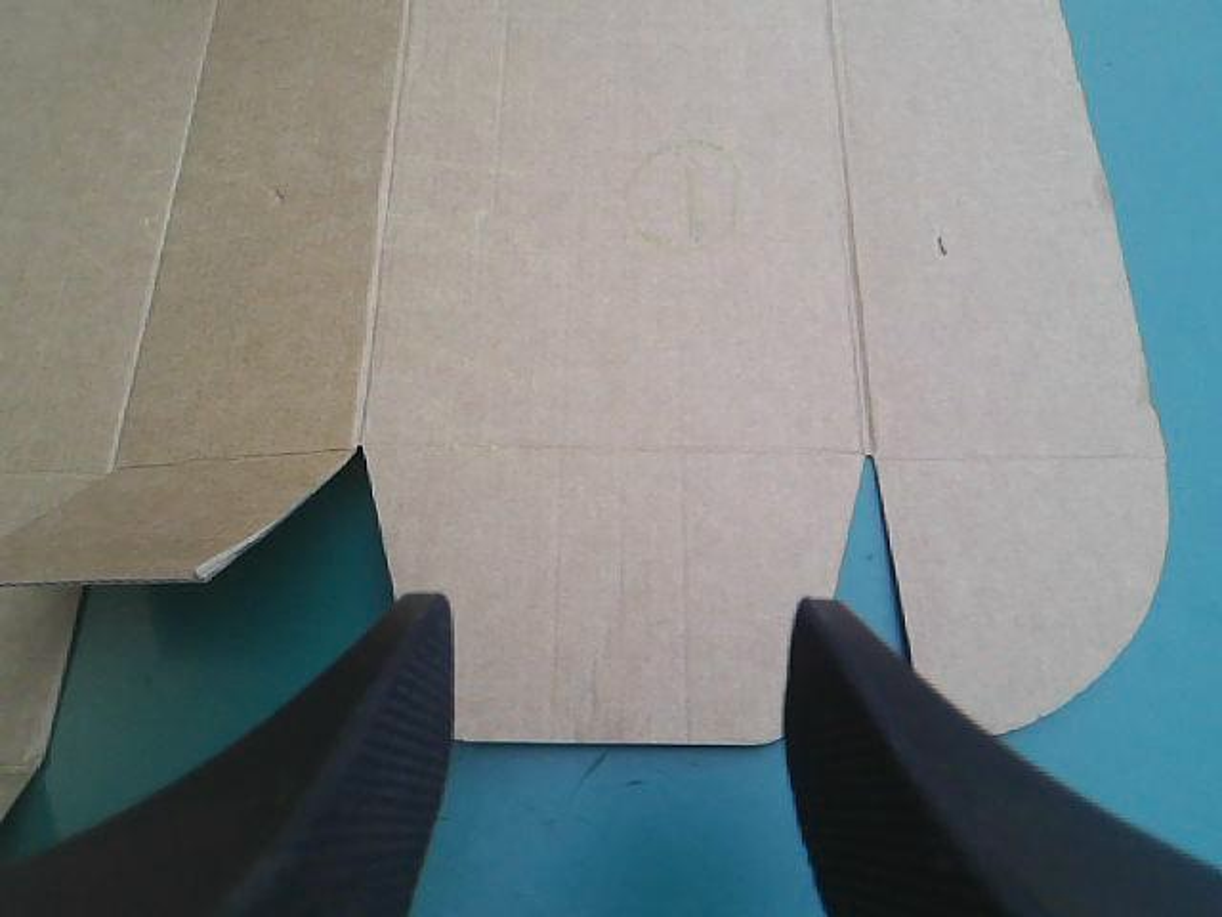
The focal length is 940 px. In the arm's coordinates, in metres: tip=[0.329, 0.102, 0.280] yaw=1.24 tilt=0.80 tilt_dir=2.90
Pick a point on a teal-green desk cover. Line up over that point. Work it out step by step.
Teal-green desk cover: at (575, 831)
Where the gripper would land: (665, 774)
Offset right in the image ~ -0.028 m
Offset up in the image ~ -0.017 m
Image right, in the arm's axes = (cos(yaw), sin(yaw)) = (cos(1.24), sin(1.24)) = (0.325, 0.946)
Image up, in the arm's axes = (-sin(yaw), cos(yaw)) = (-0.946, 0.325)
Move = offset right * image right + offset up * image up = -0.028 * (0.325, 0.946) + (-0.017) * (-0.946, 0.325) = (0.007, -0.032) m
Goal = tip + move = (0.329, 0.102) + (0.007, -0.032) = (0.336, 0.070) m
Length of the move = sqrt(0.007**2 + (-0.032)**2) = 0.033 m
Lined up before moving (within 0.02 m)? 0.033 >= 0.02, so no
